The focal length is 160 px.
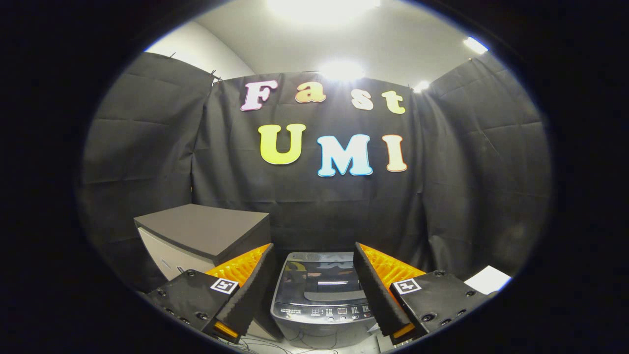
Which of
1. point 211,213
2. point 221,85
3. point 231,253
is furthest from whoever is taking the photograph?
point 221,85

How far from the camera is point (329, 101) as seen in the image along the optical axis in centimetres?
102.7

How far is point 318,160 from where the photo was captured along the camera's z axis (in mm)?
1020

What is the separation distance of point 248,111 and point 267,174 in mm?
558

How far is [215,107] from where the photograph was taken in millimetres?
884

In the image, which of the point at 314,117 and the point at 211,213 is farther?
the point at 314,117

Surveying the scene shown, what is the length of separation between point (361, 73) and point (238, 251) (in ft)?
9.34

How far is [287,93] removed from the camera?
1023 millimetres

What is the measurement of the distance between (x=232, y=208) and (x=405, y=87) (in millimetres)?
1832

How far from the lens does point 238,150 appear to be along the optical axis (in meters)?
0.96

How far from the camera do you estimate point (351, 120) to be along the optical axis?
101.1 centimetres

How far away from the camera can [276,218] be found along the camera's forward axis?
1.01m

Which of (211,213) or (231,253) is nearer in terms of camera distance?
(231,253)

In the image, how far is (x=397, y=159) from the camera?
3.242 feet

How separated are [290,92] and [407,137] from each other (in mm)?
948

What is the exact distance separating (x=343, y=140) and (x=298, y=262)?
2.796 feet

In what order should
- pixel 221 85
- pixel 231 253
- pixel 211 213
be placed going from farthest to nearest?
pixel 221 85, pixel 211 213, pixel 231 253

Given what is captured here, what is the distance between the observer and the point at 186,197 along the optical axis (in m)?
0.79

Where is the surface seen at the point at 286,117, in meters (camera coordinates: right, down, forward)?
(-0.226, -0.537, 1.032)

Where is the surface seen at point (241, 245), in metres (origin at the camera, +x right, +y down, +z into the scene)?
(-0.162, 0.149, 0.290)

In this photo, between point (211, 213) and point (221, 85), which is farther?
point (221, 85)

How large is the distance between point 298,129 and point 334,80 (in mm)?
596

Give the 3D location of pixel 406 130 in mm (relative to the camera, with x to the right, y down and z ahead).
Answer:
(655, -456, 1003)
